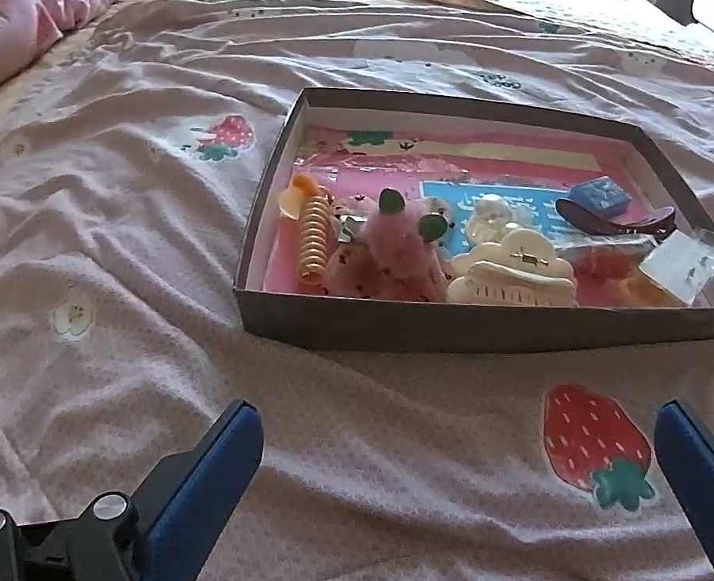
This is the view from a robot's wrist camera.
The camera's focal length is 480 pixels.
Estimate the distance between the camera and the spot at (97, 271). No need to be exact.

Around 26 centimetres.

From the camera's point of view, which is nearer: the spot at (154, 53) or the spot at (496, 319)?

It looks like the spot at (496, 319) is nearer.

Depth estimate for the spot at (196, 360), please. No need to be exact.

22 centimetres from the camera.

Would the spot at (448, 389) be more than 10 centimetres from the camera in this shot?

yes

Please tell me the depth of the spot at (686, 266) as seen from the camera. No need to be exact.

Close to 25 centimetres.

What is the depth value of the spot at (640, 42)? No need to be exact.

Looks like 73 centimetres.

